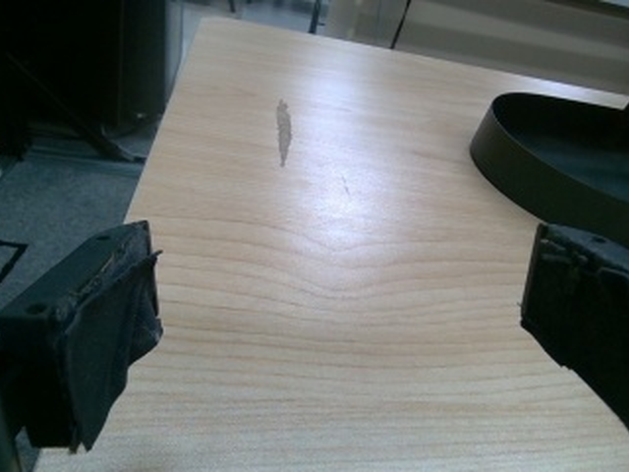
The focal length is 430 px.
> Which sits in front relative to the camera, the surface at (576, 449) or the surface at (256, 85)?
The surface at (576, 449)
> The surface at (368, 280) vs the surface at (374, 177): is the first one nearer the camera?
Yes
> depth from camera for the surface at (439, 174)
280 millimeters
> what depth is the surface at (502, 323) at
187 millimeters
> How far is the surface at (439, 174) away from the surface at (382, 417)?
182 millimeters
